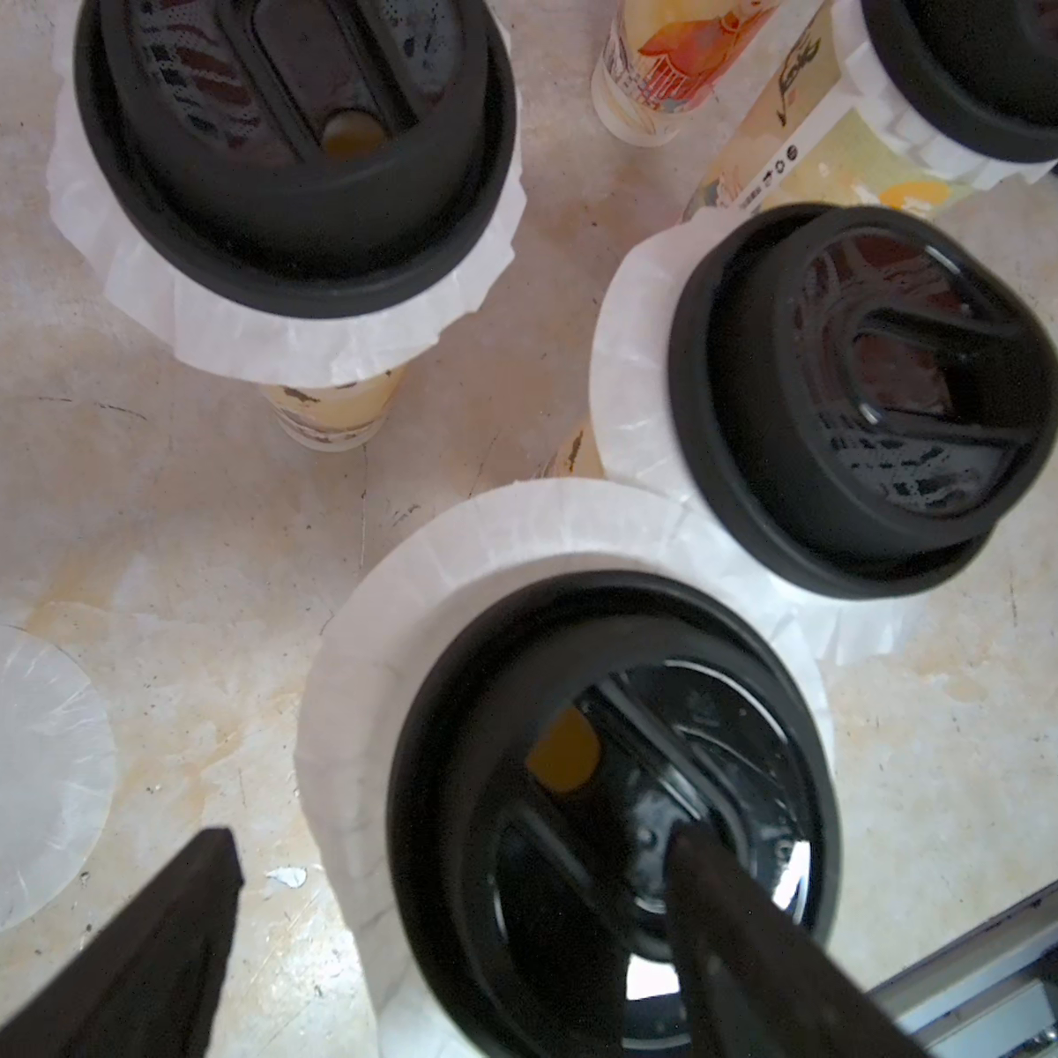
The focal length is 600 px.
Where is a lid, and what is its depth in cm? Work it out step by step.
Position in the image: (301, 134)
Endpoints: (96, 158), (510, 158)
Apparent size = 510 − 96 = 414 px
Real size ≈ 8.2 cm
Depth = focal length × real size / apparent size = 600 × 8.2 / 414 = 11.9 cm
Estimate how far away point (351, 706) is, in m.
0.11
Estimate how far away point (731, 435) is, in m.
0.12
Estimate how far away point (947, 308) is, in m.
0.13
